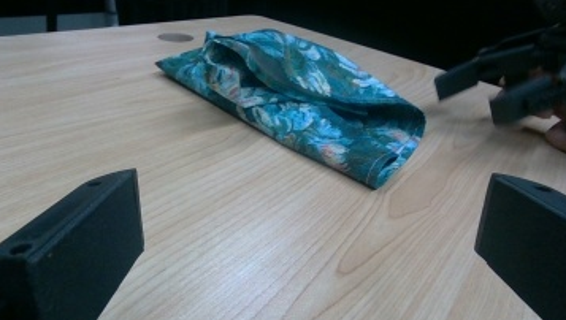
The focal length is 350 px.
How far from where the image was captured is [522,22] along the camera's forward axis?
492 mm

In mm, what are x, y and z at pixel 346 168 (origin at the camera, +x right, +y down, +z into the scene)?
(42, 6, 231)

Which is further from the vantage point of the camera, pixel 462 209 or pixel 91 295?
pixel 462 209

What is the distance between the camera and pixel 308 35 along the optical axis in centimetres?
58.9

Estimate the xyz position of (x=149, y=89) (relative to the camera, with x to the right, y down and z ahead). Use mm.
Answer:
(-125, -66, 318)

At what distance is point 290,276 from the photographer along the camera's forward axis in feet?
0.53

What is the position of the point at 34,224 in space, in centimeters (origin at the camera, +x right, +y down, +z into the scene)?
(-4.6, 1.2, 6.2)

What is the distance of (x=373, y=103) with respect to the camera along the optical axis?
11.45 inches

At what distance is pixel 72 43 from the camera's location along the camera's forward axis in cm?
40.6

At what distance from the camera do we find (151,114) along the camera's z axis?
0.28 m

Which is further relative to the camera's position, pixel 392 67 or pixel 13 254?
pixel 392 67

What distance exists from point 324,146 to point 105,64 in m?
0.27

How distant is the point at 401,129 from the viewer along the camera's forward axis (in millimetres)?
301

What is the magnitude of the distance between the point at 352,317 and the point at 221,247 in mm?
69

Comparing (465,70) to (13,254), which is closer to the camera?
(13,254)

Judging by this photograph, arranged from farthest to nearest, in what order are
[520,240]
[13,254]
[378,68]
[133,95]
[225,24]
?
[225,24] → [378,68] → [133,95] → [520,240] → [13,254]

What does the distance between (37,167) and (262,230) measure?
0.472 ft

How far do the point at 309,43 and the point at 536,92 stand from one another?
0.559 feet

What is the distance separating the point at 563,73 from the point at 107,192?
28.7cm

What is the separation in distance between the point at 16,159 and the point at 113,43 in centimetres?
26.9

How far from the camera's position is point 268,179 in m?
0.22

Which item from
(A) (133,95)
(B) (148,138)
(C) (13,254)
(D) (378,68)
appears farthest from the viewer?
(D) (378,68)

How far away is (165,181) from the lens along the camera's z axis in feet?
0.68
